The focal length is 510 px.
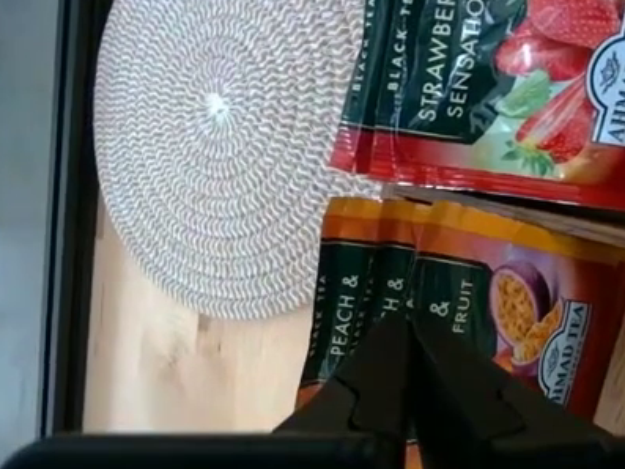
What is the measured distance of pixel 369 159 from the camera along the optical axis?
0.129m

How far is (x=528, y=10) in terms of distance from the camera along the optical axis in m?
0.112

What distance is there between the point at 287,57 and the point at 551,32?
127 mm

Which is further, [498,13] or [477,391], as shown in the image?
[498,13]

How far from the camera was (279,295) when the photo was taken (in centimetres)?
22.8

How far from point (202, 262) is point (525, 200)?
0.170m

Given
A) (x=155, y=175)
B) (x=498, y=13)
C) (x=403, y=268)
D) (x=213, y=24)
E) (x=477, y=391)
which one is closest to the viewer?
(x=477, y=391)

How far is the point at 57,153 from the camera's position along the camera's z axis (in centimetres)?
30.6

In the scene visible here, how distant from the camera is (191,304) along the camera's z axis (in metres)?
0.261

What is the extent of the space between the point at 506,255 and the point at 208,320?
17.7cm

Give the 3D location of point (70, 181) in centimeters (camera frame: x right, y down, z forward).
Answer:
(-13.7, -3.0, 30.6)

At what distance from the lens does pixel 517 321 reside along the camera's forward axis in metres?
0.128

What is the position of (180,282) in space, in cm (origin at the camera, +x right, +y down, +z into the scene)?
(-6.6, 2.5, 26.7)

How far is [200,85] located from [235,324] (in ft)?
0.380

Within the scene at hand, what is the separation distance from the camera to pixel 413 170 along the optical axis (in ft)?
0.398

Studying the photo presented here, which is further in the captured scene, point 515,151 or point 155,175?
point 155,175

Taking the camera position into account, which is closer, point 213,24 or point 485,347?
point 485,347

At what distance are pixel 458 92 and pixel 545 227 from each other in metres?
0.041

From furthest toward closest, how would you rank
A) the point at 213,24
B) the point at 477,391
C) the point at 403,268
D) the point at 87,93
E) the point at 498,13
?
the point at 87,93 → the point at 213,24 → the point at 403,268 → the point at 498,13 → the point at 477,391

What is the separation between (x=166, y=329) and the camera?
0.287m

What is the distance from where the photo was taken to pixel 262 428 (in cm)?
25.0

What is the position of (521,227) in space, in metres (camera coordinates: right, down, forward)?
(0.054, -0.002, 0.126)

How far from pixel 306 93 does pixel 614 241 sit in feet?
0.451
